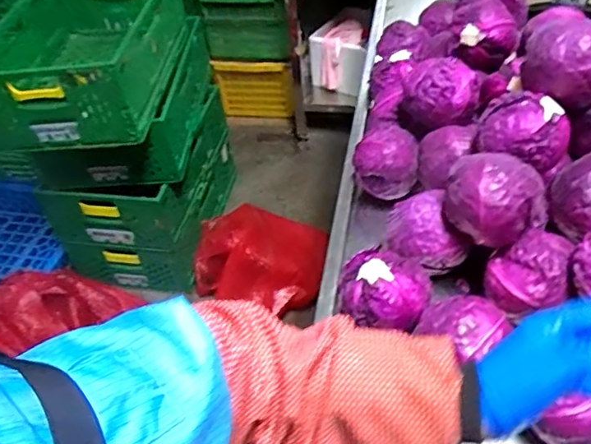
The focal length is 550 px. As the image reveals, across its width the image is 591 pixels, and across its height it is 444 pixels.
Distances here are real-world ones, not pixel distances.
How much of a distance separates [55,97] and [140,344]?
1016 millimetres

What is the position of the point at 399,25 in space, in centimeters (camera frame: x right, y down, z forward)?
(21.0, -39.8, 109.7)

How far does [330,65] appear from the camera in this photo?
2005 mm

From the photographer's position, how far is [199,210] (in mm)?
1770

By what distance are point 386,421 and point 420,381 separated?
3.4 centimetres

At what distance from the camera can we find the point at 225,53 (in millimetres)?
2222

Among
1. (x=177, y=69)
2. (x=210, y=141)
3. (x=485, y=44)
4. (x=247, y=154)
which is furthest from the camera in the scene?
(x=247, y=154)

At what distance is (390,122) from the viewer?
89.1 centimetres

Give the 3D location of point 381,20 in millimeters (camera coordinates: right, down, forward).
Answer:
(203, -474, 1278)

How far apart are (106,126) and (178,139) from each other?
260mm

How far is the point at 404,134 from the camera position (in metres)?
0.865

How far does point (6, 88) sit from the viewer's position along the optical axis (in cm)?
116.3

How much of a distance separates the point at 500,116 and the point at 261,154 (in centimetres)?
161.6

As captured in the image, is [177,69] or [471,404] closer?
[471,404]

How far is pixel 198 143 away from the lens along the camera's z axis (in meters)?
1.675

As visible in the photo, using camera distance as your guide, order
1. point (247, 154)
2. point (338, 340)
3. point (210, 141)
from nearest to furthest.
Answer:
point (338, 340) < point (210, 141) < point (247, 154)

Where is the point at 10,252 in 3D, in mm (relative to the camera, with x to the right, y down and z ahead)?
(-887, 96, 1690)

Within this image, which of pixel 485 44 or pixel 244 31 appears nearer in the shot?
pixel 485 44

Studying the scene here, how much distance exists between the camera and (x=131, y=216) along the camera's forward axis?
61.61 inches

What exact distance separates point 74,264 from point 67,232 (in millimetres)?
113

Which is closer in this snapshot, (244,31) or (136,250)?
(136,250)

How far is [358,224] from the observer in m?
0.891

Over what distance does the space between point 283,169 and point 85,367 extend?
1980 millimetres
